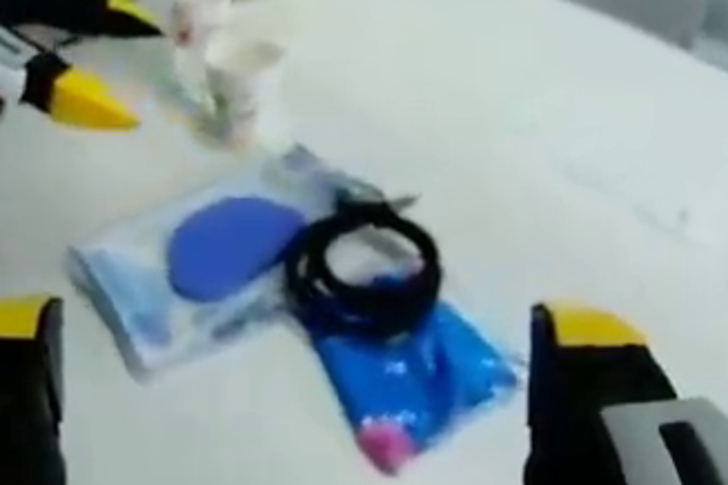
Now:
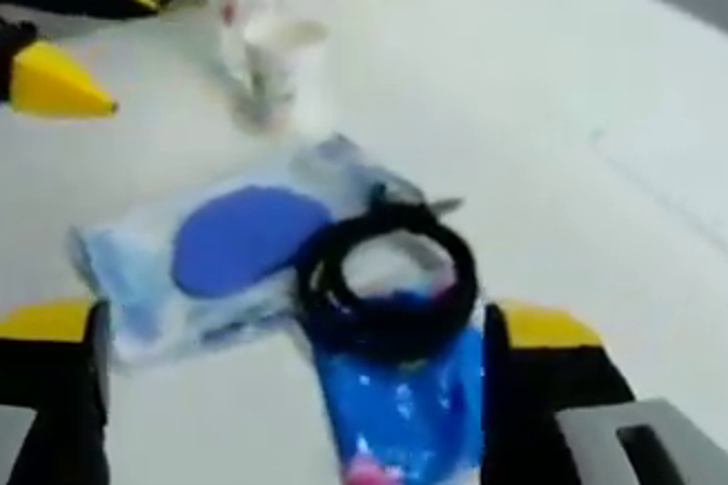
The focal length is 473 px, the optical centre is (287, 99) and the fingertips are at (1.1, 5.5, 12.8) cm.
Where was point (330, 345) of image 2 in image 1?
[324, 331]
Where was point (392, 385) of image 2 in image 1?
[384, 358]
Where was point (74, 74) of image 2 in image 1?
[99, 94]
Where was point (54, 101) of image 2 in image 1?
[86, 118]
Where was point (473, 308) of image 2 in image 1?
[439, 288]
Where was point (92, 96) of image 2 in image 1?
[116, 113]
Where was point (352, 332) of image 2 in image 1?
[343, 317]
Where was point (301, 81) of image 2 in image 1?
[262, 99]
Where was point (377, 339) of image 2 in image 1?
[365, 319]
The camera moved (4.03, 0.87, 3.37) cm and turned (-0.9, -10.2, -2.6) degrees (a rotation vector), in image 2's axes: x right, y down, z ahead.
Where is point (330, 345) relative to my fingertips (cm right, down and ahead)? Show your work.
Same point in image 1: (324, 331)
Lens distortion: significant, but it mostly cancels in the depth
Without the rotation = (324, 331) rotated by (0.9, 10.2, 2.6) degrees = (399, 332)
Disparity in x = 399 - 330 = 69 px
Pixels from centre = 399 - 287 = 112 px
Depth = (focal length * move right - pixels from centre * move ahead) / disparity = (473 * 4.03 - 112 * 3.37) / 69 = (1906.19 - 377.44) / 69 = 1528.75 / 69 = 22.2 cm
Right of the camera ≈ 2.2 cm
Down from the camera ≈ 12.9 cm
From the fingertips = (right, down, depth) - fingertips = (2.2, 12.9, 22.2) - (1.1, 5.5, 12.8) = (1.1, 7.4, 9.4) cm
Is that point where the fingertips would close? no
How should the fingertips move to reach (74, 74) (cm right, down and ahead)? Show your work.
Same point in image 1: (99, 94)
Lens distortion: significant, but it mostly cancels in the depth
Without the rotation = (99, 94) rotated by (0.9, 10.2, 2.6) degrees = (191, 81)
Disparity in x = 191 - 74 = 117 px
Pixels from centre = 191 - 287 = -96 px
Depth = (focal length * move right - pixels from centre * move ahead) / disparity = (473 * 4.03 - (-96) * 3.37) / 117 = (1906.19 - (-323.52)) / 117 = 2229.71 / 117 = 19.1 cm
Right of the camera ≈ -9.3 cm
Down from the camera ≈ -1.1 cm
From the fingertips = (right, down, depth) - fingertips = (-9.3, -1.1, 19.1) - (1.1, 5.5, 12.8) = (-10.4, -6.6, 6.3) cm
Is that point where the fingertips would close? no
